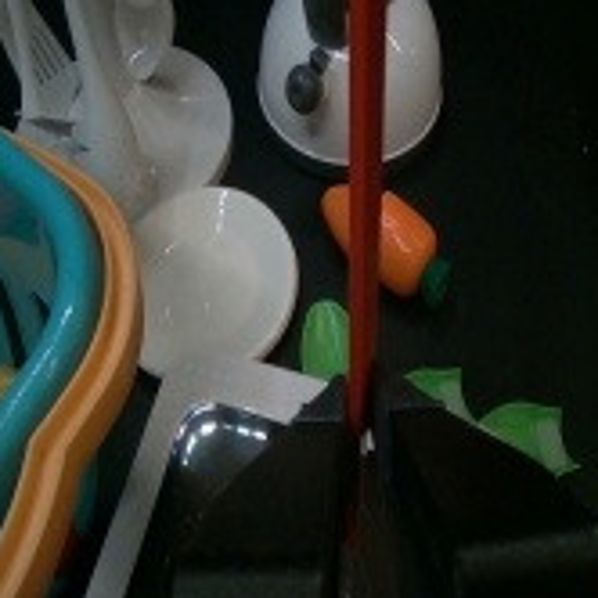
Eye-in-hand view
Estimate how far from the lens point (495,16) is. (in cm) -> Roughly 45.2 cm.
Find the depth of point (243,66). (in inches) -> About 16.9 in from the camera.
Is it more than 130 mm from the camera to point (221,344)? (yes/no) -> yes
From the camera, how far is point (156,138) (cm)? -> The depth is 36.0 cm.
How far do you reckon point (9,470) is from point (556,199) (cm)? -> roughly 33.0 cm
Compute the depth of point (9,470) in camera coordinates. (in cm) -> About 14.5 cm.
